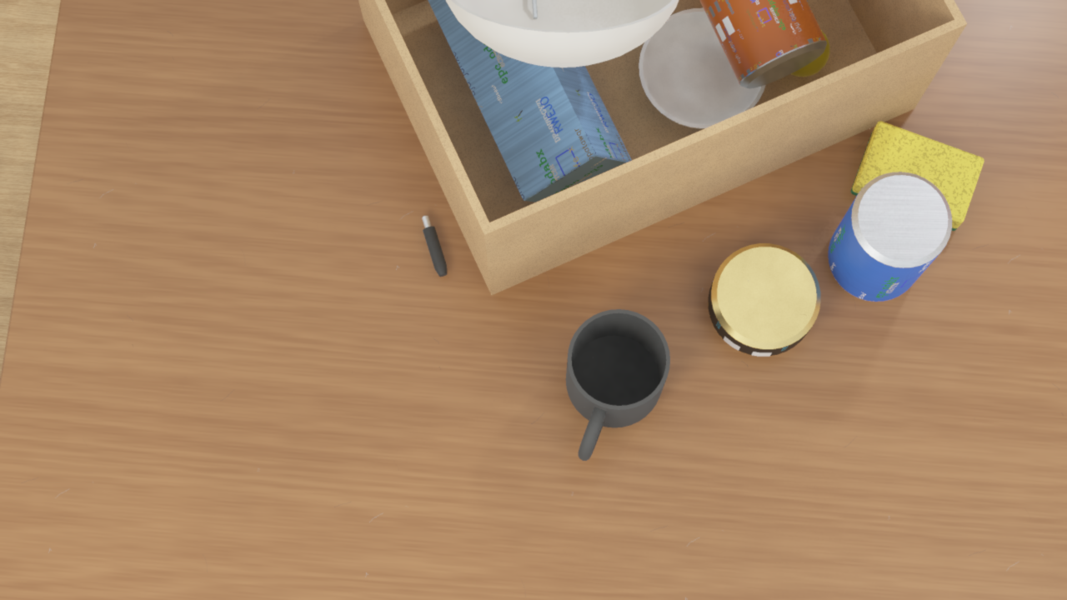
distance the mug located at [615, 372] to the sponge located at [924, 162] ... 1.0 ft
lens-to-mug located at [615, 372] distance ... 4.2 ft
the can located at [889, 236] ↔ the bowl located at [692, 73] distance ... 0.8 ft
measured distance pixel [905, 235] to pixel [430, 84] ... 1.3 ft
